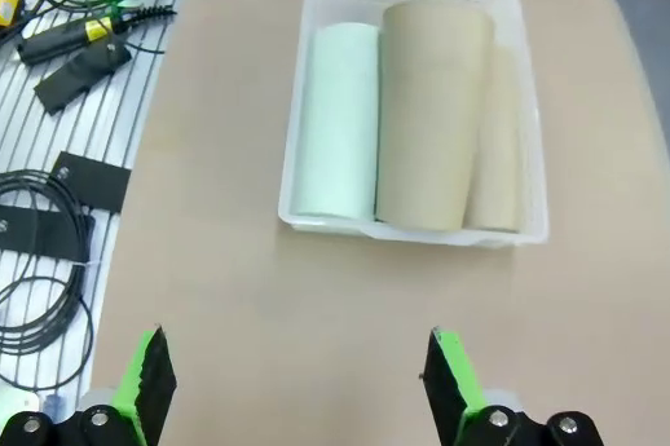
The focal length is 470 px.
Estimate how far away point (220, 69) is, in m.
0.466
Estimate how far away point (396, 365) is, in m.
0.367
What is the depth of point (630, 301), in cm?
39.0
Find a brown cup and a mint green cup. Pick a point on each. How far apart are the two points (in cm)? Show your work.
Brown cup: at (432, 111), depth ≈ 30.6 cm
Mint green cup: at (334, 118), depth ≈ 35.3 cm
Difference across the image ≈ 6.4 cm
Depth difference = 35.3 − 30.6 = 4.7 cm
Straight-line distance = √(difference across the image² + depth difference²) = √(6.4² + 4.7²) = 7.9 cm
